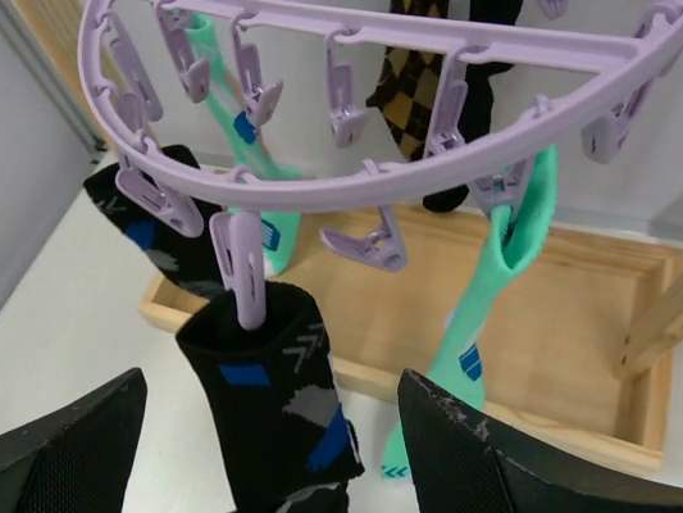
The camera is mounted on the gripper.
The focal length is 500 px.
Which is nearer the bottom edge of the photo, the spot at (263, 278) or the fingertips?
the fingertips
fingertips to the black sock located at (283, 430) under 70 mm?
no
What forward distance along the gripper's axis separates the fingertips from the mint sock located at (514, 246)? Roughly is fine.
roughly 111 mm
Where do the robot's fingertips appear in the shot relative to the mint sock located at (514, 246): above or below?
below
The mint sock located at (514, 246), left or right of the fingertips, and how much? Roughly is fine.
right: 125 mm
